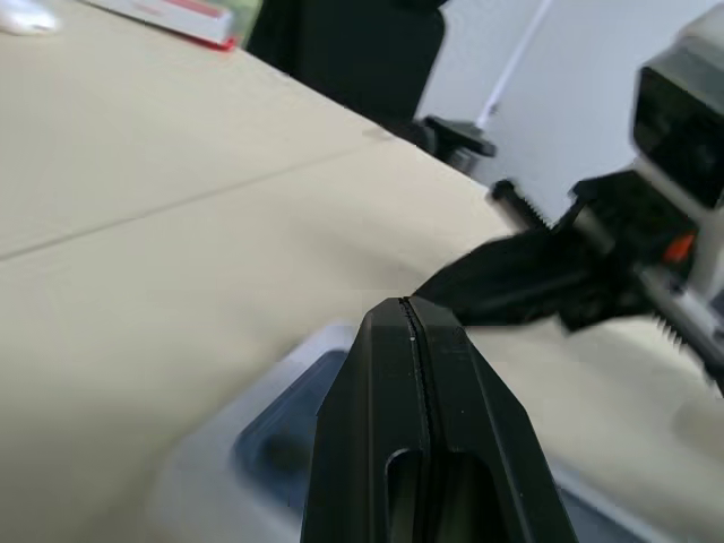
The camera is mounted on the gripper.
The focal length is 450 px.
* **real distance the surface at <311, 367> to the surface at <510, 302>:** 87 millimetres
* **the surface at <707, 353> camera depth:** 136 millimetres
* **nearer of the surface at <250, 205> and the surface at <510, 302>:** the surface at <510, 302>
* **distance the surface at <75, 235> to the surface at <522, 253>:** 198 millimetres
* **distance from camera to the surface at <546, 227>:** 177 millimetres
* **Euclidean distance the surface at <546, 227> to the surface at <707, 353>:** 68 millimetres
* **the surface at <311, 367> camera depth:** 190 millimetres
